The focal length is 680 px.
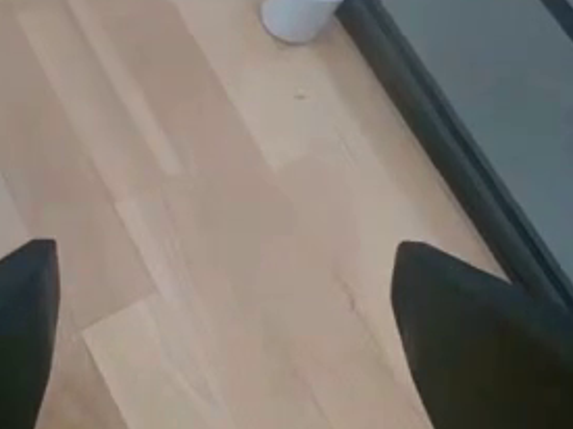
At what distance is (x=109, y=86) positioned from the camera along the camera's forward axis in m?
0.381

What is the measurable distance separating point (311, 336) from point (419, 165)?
0.133 meters

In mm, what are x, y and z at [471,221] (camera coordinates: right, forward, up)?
(110, 443, -4)

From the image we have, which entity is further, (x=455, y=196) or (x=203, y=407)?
(x=455, y=196)

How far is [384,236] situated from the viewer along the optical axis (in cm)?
41.8

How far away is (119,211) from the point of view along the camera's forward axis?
1.188 ft

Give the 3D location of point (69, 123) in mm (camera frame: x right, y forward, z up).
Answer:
(-122, 365, 51)

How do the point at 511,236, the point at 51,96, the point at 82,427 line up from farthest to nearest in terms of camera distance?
the point at 511,236 > the point at 51,96 > the point at 82,427

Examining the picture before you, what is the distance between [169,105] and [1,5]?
0.117 metres

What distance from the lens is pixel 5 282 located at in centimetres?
8.4

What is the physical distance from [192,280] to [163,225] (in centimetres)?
3.4

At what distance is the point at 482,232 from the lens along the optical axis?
44.1 cm

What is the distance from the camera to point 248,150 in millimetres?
402

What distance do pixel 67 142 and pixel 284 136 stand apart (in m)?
0.130

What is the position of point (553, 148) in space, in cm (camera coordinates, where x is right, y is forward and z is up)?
(59.0, 165.5, 15.2)

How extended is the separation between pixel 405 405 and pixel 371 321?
4.7 cm

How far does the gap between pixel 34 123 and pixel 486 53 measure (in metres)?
1.483

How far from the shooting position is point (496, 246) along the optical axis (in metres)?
0.439

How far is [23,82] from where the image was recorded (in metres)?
0.363

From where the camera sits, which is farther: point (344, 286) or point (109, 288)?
point (344, 286)

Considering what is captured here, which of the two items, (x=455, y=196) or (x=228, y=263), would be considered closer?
(x=228, y=263)

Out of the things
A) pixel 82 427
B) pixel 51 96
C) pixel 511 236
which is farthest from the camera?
pixel 511 236

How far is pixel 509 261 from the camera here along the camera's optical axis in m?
0.438
